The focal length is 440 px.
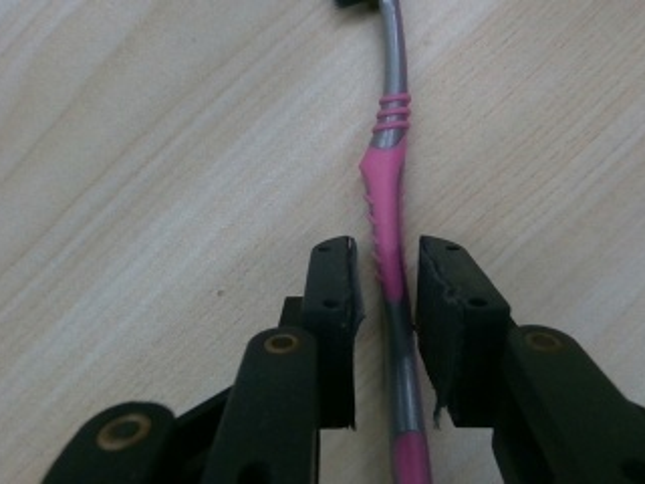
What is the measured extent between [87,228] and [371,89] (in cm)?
8.6

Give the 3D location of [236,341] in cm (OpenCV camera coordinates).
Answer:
(-2.3, 2.7, 11.8)

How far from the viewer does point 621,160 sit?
110mm

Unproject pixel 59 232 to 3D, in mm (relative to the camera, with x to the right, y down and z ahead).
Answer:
(-71, -3, 124)

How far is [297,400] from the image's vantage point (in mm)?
59

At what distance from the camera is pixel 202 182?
0.395 ft

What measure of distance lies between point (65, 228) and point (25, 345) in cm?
3.4

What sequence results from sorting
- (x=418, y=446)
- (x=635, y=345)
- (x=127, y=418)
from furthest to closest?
(x=635, y=345) → (x=418, y=446) → (x=127, y=418)

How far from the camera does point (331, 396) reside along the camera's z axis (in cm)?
7.4

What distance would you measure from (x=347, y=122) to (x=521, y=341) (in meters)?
0.07

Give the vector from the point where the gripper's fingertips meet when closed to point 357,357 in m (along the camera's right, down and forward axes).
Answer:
(-0.008, 0.022, 0.000)

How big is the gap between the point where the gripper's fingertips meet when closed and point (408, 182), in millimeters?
24

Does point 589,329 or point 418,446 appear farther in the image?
point 589,329

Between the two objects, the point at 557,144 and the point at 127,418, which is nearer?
the point at 127,418

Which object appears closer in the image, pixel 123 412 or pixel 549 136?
pixel 123 412

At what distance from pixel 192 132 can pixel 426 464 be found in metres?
0.10

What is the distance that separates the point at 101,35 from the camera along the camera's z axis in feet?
0.41

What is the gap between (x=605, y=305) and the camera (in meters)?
0.11

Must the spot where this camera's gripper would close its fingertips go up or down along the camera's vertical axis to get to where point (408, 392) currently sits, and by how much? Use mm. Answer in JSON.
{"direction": "down", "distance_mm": 23}

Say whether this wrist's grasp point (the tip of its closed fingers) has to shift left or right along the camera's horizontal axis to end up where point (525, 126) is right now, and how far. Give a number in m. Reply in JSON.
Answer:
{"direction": "right", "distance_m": 0.037}

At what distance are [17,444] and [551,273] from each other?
0.15 metres

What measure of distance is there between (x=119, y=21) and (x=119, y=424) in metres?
0.11

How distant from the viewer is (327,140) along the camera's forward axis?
11.7cm

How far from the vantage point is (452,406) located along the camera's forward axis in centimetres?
7.4

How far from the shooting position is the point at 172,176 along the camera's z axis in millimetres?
121

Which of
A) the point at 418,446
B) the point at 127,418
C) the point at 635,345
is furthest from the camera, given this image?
the point at 635,345

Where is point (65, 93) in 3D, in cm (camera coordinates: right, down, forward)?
(-7.1, -4.1, 12.5)
